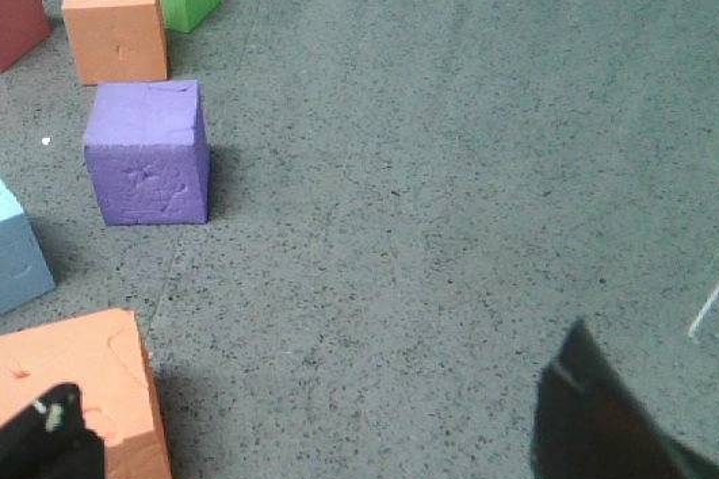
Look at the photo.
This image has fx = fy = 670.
- What's the remaining forward stroke to the large orange cube located at (111, 7)?
- 37.6 centimetres from the fingertips.
- Tell me how to nudge the arm so it's aiming right at the large orange cube located at (111, 7).
- Move the gripper 13.1 centimetres to the left and 6.1 centimetres up.
